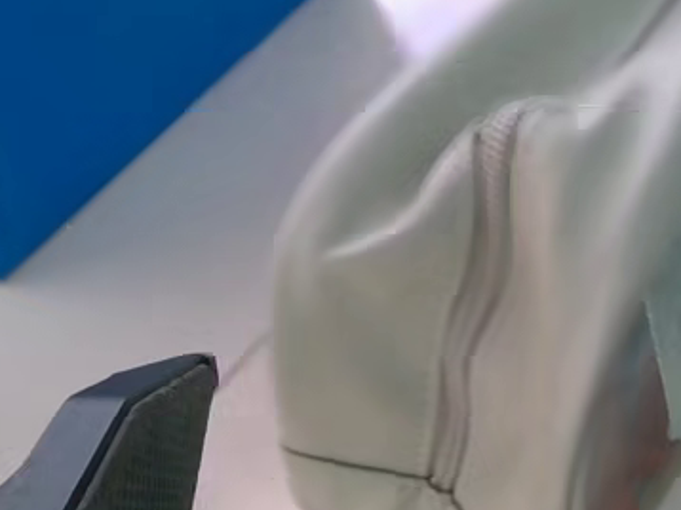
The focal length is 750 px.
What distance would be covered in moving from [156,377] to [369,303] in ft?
0.229

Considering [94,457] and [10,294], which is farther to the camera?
[10,294]

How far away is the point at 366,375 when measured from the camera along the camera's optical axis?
163mm

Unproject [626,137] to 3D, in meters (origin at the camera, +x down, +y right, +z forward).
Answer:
(-0.021, 0.051, 0.134)

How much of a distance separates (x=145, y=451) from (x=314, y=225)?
0.258 feet

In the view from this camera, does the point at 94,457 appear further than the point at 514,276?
No

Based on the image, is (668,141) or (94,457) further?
(668,141)

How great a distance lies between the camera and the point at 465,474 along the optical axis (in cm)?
17.3

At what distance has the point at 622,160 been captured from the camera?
0.132 metres

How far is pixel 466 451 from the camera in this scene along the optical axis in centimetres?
16.9

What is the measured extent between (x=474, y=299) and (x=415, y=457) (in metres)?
0.049

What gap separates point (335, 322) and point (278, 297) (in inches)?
0.50

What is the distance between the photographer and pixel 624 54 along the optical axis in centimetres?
19.0

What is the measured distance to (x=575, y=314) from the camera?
0.134 meters

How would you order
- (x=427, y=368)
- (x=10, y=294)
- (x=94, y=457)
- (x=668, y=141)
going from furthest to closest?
1. (x=10, y=294)
2. (x=427, y=368)
3. (x=668, y=141)
4. (x=94, y=457)

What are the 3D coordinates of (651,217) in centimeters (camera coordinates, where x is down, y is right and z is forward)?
(-0.7, 5.4, 12.8)

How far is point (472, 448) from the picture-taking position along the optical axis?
0.167 metres

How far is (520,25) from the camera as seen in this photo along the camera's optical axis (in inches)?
7.24

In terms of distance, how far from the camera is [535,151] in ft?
0.441

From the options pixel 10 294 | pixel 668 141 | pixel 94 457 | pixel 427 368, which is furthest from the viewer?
pixel 10 294

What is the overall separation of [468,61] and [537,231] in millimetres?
55

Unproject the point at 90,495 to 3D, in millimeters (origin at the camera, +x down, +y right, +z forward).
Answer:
(21, -22, 65)

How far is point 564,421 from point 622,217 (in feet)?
0.139
